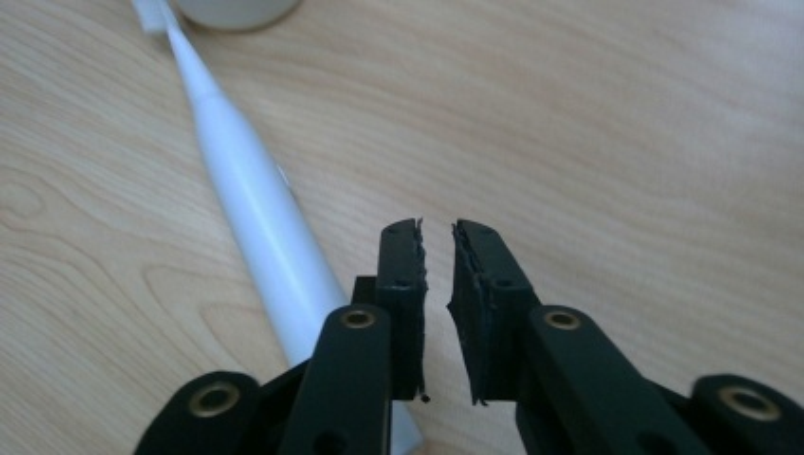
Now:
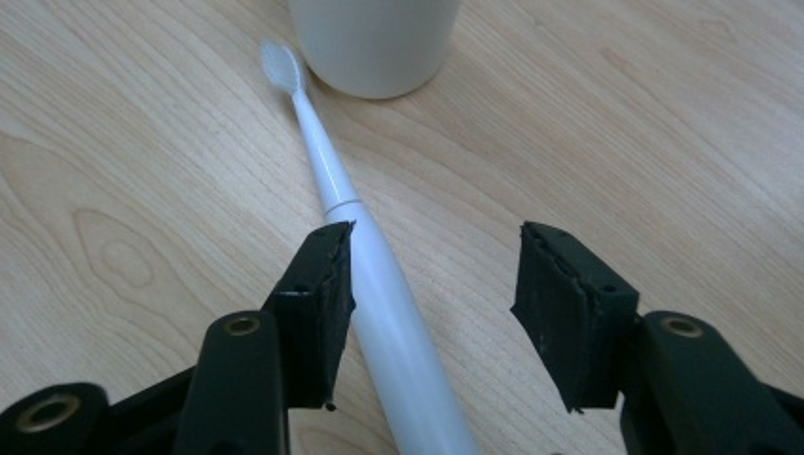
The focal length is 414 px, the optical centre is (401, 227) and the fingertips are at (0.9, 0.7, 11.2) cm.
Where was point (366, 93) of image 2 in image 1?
[236, 22]
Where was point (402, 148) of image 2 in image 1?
[277, 62]
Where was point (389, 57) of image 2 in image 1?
out of view
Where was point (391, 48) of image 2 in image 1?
out of view
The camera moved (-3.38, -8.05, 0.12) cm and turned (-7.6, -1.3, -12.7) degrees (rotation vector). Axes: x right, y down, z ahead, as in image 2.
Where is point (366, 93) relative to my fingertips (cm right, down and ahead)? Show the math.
Same point in image 1: (236, 22)
Lens distortion: small
Without the rotation = (236, 22) rotated by (7.6, 1.3, 12.7) degrees = (292, -83)
Parallax in y = -83 - 93 = -176 px
Pixels from centre = -83 - 227 = -310 px
Depth = (focal length * move down - pixels from centre * move ahead) / parallax = (414 * (-8.05) - (-310) * 0.12) / (-176) = (-3332.7 - (-37.2)) / (-176) = -3295.5 / (-176) = 18.7 cm
Right of the camera = (x - centre x) * depth / focal length = (366 - 401) * 18.7 / 414 = -1.6 cm
Down from the camera = (y - centre y) * depth / focal length = (93 - 227) * 18.7 / 414 = -6.1 cm
From the fingertips = (right, down, depth) - fingertips = (-1.6, -6.1, 18.7) - (0.9, 0.7, 11.2) = (-2.5, -6.8, 7.5) cm
Between the fingers? no
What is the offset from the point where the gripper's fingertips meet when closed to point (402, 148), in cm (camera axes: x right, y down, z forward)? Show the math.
Same point in image 1: (277, 62)
Lens distortion: small
Without the rotation = (277, 62) rotated by (7.6, 1.3, 12.7) degrees = (327, -28)
Parallax in y = -28 - 148 = -176 px
Pixels from centre = -28 - 227 = -255 px
Depth = (focal length * move down - pixels from centre * move ahead) / parallax = (414 * (-8.05) - (-255) * 0.12) / (-176) = (-3332.7 - (-30.6)) / (-176) = -3302.1 / (-176) = 18.8 cm
Right of the camera = (x - centre x) * depth / focal length = (402 - 401) * 18.8 / 414 = 0.0 cm
Down from the camera = (y - centre y) * depth / focal length = (148 - 227) * 18.8 / 414 = -3.6 cm
From the fingertips = (right, down, depth) - fingertips = (0.0, -3.6, 18.8) - (0.9, 0.7, 11.2) = (-0.9, -4.3, 7.6) cm
Between the fingers? no
